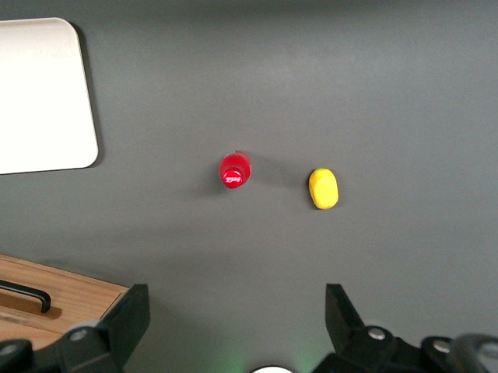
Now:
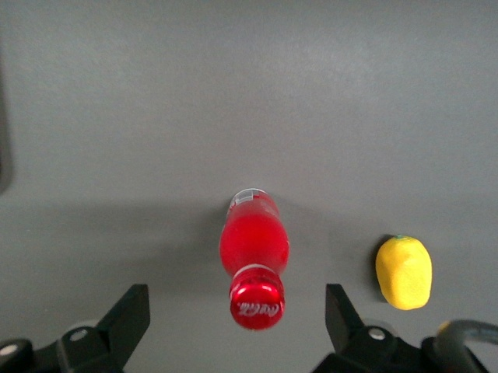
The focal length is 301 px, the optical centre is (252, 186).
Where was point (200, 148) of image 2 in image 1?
[205, 129]
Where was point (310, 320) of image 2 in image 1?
[275, 223]
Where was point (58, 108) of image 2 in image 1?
[127, 114]
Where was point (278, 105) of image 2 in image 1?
[245, 102]
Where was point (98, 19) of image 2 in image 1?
[145, 65]
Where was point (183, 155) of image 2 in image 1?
[196, 134]
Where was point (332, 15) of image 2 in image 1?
[269, 51]
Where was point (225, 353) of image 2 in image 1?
[229, 246]
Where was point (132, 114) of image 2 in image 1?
[167, 114]
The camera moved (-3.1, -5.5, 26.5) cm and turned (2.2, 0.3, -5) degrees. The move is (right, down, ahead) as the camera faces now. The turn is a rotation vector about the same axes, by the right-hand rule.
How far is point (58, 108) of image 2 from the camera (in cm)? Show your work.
In image 1: (127, 114)
Lens distortion: small
With the camera's turn undone = (127, 114) rotated by (-2.2, -0.3, 5) degrees = (133, 115)
Shift in x = 133 − 58 = 75 px
Pixels from centre = 133 − 252 = -119 px
Depth = (focal length × move right − pixels from centre × move ahead) ÷ shift = (301 × (-3.1) − (-119) × 26.5) ÷ 75 = (-933.1 − (-3153.5)) ÷ 75 = 2220.4 ÷ 75 = 29.6 cm
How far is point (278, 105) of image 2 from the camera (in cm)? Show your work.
In image 1: (245, 102)
Lens distortion: small
With the camera's turn undone = (245, 102) rotated by (-2.2, -0.3, 5) degrees = (250, 114)
Shift in x = 250 − 278 = -28 px
Pixels from centre = 250 − 252 = -2 px
Depth = (focal length × move right − pixels from centre × move ahead) ÷ shift = (301 × (-3.1) − (-2) × 26.5) ÷ (-28) = (-933.1 − (-53)) ÷ (-28) = -880.1 ÷ (-28) = 31.4 cm
